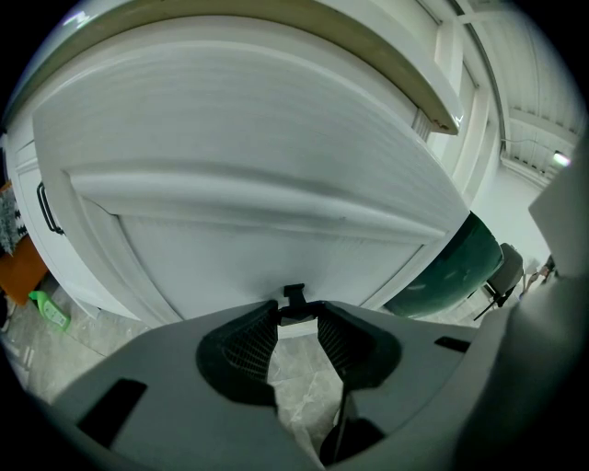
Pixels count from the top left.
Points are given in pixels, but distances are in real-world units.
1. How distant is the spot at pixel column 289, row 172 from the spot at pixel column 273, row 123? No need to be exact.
2 centimetres
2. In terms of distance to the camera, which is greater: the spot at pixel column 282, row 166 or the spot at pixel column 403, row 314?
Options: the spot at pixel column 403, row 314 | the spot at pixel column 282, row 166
the spot at pixel column 403, row 314
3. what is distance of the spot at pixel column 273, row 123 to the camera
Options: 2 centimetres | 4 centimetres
4 centimetres
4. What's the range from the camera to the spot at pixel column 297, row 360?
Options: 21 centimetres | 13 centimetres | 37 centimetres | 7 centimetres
37 centimetres
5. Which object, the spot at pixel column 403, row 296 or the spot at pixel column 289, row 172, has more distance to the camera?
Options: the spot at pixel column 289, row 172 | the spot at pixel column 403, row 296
the spot at pixel column 403, row 296
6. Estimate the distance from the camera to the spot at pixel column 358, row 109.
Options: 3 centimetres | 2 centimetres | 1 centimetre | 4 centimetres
4 centimetres
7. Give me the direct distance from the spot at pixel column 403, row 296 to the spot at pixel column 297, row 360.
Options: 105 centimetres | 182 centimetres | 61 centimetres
61 centimetres
